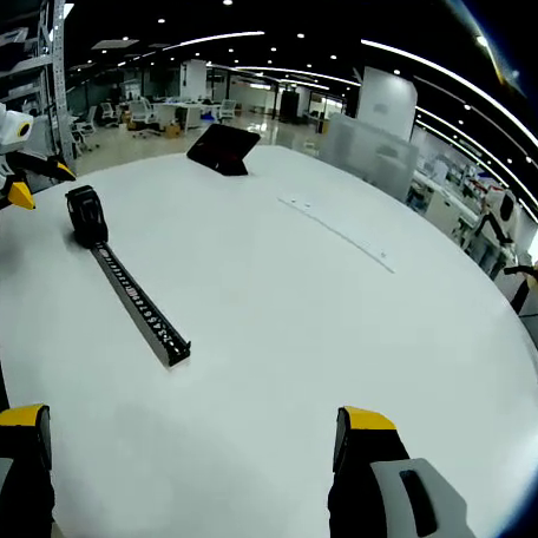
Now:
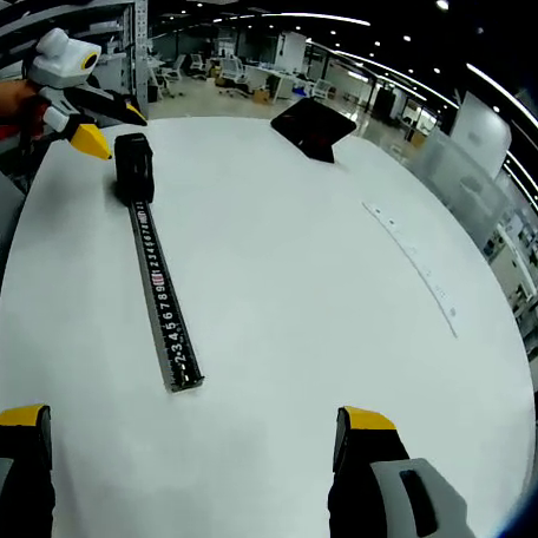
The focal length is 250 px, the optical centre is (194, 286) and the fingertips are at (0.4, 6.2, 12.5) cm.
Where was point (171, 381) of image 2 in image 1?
[167, 359]
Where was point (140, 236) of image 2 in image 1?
[108, 266]
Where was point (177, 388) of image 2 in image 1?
[173, 362]
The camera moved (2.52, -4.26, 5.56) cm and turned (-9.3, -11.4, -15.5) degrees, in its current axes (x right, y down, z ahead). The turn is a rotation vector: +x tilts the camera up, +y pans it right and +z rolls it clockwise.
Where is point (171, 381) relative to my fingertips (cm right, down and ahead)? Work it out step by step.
In image 1: (167, 359)
Lens distortion: small
Corrected for the turn = (167, 359) rotated by (9.3, 11.4, 15.5) degrees = (204, 314)
Shift in y = 314 - 381 = -67 px
Pixels from centre = 314 - 286 = 28 px
Depth = (focal length · move down - pixels from centre · move ahead) / shift = (250 · (-4.26) - 28 · 5.56) / (-67) = (-1065 - 155.68) / (-67) = -1220.68 / (-67) = 18.2 cm
Right of the camera ≈ -1.7 cm
Down from the camera ≈ 7.3 cm
From the fingertips = (right, down, depth) - fingertips = (-1.7, 7.3, 18.2) - (0.4, 6.2, 12.5) = (-2.1, 1.1, 5.7) cm
Would the fingertips close on that exact spot? no
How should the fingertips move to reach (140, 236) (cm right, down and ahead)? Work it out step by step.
In image 1: (108, 266)
Lens distortion: too large to triangulate
Depth ≈ 25.7 cm
Right of the camera ≈ -5.6 cm
Down from the camera ≈ -5.3 cm
From the fingertips = (right, down, depth) - fingertips = (-5.6, -5.3, 25.7) - (0.4, 6.2, 12.5) = (-6.0, -11.5, 13.2) cm
Would the fingertips close on that exact spot? no
